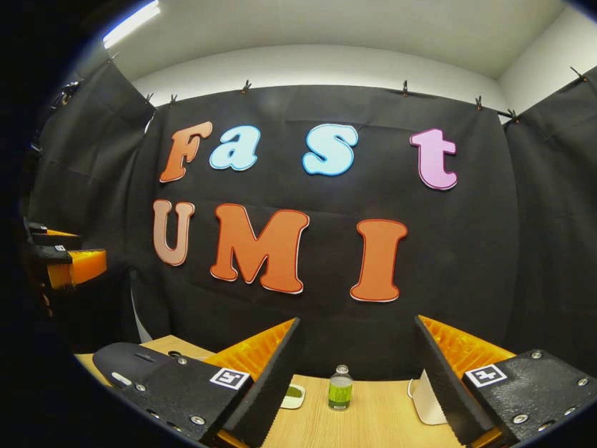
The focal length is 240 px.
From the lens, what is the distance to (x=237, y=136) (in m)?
0.825

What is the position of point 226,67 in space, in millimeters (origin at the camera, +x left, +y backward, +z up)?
(808, -1598, 1602)

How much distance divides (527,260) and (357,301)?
2.018 ft

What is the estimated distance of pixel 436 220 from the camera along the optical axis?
61.7cm

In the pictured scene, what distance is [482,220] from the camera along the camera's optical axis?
0.578m

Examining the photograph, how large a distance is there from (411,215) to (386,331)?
1.395 ft

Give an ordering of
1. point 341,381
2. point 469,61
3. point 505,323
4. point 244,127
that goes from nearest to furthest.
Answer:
point 341,381
point 505,323
point 244,127
point 469,61

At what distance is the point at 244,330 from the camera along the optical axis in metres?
0.722

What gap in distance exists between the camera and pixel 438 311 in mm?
557

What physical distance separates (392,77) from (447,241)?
1654mm

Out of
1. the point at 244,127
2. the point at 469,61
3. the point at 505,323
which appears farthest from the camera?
the point at 469,61

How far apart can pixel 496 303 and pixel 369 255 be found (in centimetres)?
48.7

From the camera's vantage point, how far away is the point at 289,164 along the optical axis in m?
0.763

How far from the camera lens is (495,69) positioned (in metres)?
1.202

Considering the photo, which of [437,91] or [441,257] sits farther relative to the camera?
[437,91]

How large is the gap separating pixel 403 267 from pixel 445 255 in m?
0.144

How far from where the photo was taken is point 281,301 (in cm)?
70.0

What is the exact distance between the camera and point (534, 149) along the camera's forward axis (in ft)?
1.585

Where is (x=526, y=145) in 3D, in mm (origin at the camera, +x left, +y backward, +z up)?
(-899, -525, 374)

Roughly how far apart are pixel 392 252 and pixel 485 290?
359 millimetres

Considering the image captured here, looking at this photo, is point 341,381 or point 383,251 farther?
point 383,251

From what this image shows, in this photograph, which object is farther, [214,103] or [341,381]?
[214,103]

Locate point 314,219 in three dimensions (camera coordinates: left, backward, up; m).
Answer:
(-0.048, -0.710, 0.016)
